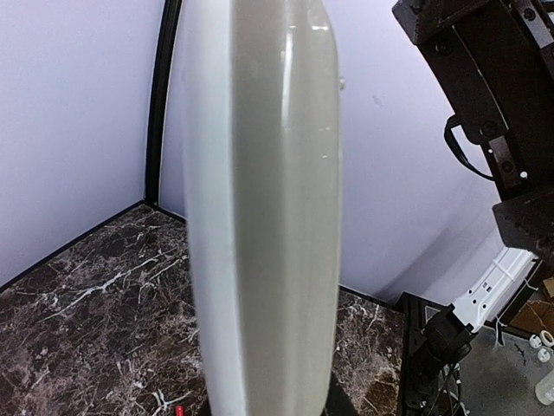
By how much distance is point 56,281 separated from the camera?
45.1 centimetres

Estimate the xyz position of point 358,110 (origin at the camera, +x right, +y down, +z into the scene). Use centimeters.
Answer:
(17.3, -19.2, 54.0)

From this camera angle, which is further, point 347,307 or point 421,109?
point 347,307

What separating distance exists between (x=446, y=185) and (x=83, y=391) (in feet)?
2.39

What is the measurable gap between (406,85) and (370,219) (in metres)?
0.29

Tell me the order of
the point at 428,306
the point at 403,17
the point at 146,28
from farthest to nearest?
the point at 428,306, the point at 146,28, the point at 403,17

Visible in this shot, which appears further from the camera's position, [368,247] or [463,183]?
[368,247]

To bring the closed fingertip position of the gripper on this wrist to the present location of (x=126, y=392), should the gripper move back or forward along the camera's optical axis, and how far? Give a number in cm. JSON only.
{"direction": "back", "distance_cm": 2.9}

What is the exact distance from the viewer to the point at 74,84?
17.66 inches

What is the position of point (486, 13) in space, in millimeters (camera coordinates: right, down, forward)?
(96, -86, 86)

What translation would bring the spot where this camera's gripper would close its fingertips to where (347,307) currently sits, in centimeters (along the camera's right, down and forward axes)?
(15.8, 14.8, 48.6)

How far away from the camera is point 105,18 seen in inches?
17.23

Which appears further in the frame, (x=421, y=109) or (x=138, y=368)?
(x=421, y=109)

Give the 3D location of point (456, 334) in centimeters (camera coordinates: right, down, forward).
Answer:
(29.1, 19.4, 37.1)

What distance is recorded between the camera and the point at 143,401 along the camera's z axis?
2.67 inches

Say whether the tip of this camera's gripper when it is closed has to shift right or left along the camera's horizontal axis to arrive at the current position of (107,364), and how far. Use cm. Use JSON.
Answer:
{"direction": "left", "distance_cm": 24.4}

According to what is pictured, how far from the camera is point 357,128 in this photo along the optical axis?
556mm

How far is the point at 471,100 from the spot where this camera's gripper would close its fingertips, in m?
0.13

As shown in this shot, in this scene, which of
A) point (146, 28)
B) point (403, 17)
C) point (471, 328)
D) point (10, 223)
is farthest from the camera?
point (146, 28)

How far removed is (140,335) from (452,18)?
51.8 cm

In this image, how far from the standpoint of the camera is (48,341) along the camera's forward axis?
0.34 m

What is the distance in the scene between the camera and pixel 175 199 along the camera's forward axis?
80.3 cm

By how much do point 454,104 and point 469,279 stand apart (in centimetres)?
66.0

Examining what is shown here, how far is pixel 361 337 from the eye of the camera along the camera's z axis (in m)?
0.51

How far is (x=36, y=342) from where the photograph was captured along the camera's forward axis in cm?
33.5

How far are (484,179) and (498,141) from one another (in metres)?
0.52

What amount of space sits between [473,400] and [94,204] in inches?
36.12
